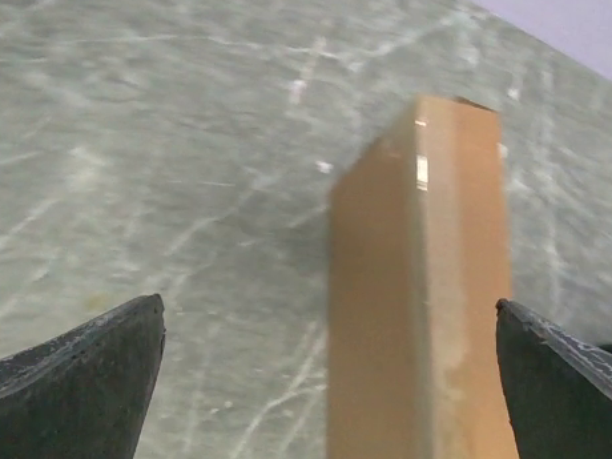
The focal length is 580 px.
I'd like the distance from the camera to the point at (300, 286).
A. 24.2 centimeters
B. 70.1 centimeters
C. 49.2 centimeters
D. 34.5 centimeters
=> C.
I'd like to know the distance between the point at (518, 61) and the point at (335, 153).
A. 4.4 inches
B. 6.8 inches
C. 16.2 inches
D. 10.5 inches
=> D.
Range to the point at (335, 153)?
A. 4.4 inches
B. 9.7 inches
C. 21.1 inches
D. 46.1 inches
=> C.
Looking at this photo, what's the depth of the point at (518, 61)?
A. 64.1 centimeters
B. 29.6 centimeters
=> A.
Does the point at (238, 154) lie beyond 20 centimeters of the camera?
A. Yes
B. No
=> A.
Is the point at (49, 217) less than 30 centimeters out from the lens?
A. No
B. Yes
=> A.
